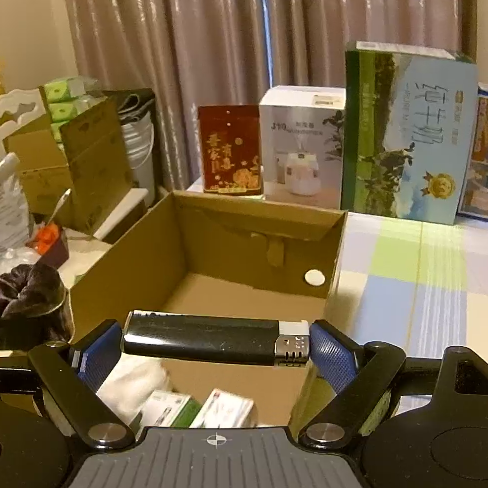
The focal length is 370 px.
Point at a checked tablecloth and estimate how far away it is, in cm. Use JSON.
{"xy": [464, 290], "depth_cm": 41.8}
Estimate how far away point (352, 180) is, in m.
0.567
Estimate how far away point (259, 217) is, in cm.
41.4
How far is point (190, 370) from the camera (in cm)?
38.6
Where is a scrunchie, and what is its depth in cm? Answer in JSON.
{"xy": [28, 293], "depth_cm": 18.8}
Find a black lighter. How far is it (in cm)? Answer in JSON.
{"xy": [212, 337], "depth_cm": 13.7}
